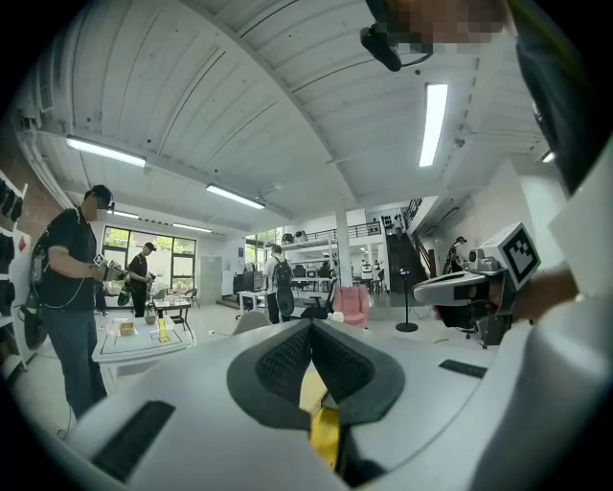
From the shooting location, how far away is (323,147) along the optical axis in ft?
5.274

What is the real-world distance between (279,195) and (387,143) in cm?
234.6

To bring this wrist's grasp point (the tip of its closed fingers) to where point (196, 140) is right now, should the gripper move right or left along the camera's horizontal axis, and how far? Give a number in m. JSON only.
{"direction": "left", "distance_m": 1.504}

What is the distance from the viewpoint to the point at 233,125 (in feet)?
4.345

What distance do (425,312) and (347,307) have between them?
1.709 m

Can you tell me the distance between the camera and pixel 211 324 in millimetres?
2770

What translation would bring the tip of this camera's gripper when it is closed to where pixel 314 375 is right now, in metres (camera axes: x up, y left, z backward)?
(-0.590, -0.020, -0.477)

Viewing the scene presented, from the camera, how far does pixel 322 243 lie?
334.5cm

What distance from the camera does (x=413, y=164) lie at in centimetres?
204.1

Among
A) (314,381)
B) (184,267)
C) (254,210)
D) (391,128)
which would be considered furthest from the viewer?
(184,267)

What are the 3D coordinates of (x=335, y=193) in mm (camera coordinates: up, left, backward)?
(1222, -607, -3152)

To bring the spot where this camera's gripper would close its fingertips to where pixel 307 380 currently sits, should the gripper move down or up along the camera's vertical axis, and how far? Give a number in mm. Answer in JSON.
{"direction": "down", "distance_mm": 575}

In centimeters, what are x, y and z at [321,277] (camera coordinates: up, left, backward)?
(-66.0, -26.7, -307.7)

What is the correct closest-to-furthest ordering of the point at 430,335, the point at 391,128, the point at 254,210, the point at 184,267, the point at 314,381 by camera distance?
1. the point at 314,381
2. the point at 391,128
3. the point at 430,335
4. the point at 254,210
5. the point at 184,267

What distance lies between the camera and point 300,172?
7.846ft

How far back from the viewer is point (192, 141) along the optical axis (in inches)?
54.33

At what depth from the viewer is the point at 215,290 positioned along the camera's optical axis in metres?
4.920

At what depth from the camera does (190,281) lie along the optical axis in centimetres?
438.5

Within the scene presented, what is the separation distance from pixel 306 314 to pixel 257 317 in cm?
136.4

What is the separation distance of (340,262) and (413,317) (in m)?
2.020

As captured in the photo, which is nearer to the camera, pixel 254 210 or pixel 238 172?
pixel 238 172

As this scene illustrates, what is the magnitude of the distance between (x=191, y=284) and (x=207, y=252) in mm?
1344

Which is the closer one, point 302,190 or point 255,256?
point 302,190

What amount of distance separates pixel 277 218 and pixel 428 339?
4541 millimetres

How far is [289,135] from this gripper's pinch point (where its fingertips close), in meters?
2.131

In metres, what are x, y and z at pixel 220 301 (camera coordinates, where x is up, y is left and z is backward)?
(-2.069, 3.335, -4.819)

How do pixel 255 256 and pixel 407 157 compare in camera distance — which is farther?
pixel 255 256
